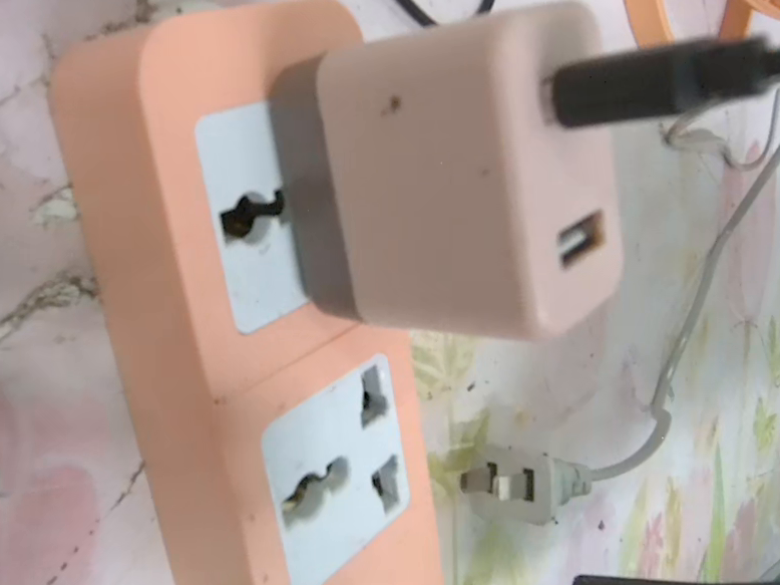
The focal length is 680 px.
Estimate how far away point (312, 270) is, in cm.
11.4
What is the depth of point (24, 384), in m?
0.118
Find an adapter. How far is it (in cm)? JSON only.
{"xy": [447, 200], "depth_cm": 8.7}
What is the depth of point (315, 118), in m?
0.104
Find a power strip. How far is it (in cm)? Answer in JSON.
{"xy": [274, 395], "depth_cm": 11.6}
